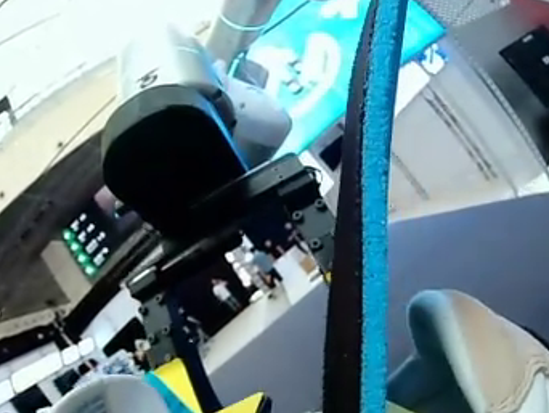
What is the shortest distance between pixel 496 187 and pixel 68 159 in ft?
20.605

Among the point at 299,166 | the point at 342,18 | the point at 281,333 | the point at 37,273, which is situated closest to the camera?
the point at 299,166

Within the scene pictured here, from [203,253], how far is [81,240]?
7402mm

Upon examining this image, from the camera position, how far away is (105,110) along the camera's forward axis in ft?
16.470

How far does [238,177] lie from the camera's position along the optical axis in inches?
7.77

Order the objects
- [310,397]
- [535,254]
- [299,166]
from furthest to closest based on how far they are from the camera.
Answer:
[310,397] > [535,254] > [299,166]

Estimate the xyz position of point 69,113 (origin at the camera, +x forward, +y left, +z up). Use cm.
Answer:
(496.0, 353.4, 173.9)

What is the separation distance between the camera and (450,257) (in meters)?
0.421

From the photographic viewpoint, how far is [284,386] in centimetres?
44.5

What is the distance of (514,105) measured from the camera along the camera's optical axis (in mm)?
1408

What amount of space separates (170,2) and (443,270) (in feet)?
19.127

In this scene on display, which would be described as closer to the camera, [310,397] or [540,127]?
[310,397]

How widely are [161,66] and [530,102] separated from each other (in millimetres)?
1826

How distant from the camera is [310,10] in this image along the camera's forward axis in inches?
54.41

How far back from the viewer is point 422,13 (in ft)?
3.869

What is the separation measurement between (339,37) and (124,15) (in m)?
4.780

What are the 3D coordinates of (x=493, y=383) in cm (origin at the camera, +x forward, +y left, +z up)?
(6.8, -5.9, -4.6)

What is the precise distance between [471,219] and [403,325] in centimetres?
24.8

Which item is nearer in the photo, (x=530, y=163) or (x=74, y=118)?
(x=530, y=163)

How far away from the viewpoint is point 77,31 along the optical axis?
414.0 cm

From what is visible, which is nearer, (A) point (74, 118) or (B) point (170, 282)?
(B) point (170, 282)

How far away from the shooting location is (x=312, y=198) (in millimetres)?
185

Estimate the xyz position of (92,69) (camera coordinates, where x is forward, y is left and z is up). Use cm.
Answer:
(502.8, 321.7, 250.5)
